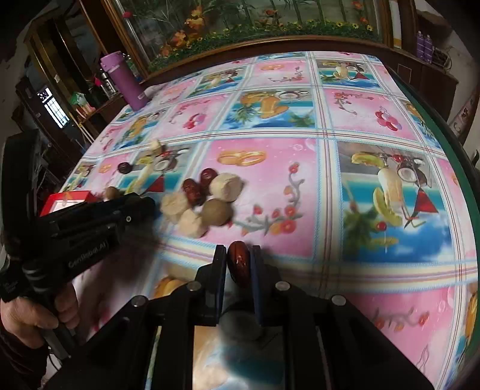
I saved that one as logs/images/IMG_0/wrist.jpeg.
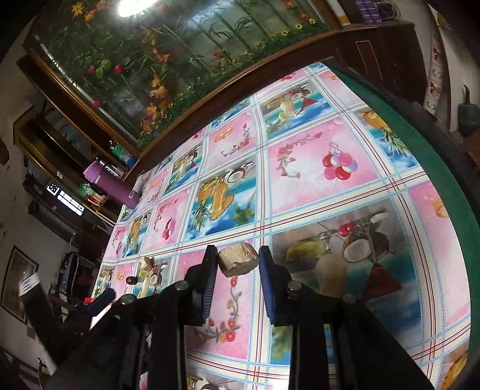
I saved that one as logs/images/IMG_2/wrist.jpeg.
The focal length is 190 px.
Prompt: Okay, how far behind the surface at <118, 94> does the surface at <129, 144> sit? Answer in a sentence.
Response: The extra depth of the surface at <129, 144> over the surface at <118, 94> is 299 mm.

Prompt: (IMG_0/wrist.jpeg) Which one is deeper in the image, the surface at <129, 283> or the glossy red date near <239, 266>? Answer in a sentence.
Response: Of the glossy red date near <239, 266> and the surface at <129, 283>, the more remote from the camera is the surface at <129, 283>.

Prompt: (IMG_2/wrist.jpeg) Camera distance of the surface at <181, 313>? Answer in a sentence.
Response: The depth of the surface at <181, 313> is 64 mm.

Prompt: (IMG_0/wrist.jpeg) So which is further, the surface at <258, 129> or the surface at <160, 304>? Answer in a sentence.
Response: Between the surface at <258, 129> and the surface at <160, 304>, the object deeper in the scene is the surface at <258, 129>.

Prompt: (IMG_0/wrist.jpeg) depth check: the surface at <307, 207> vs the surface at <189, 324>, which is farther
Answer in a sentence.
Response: Between the surface at <307, 207> and the surface at <189, 324>, the more distant from the lens is the surface at <307, 207>.

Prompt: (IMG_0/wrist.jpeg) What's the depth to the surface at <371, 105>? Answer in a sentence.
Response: Along the camera's viewing axis, the surface at <371, 105> is 191 mm out.

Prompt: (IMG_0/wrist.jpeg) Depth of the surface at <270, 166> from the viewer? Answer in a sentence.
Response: The surface at <270, 166> appears at a camera distance of 174 mm.

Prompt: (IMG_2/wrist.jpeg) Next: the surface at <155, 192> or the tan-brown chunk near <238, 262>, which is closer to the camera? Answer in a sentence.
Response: Out of the surface at <155, 192> and the tan-brown chunk near <238, 262>, closest to the camera is the tan-brown chunk near <238, 262>.

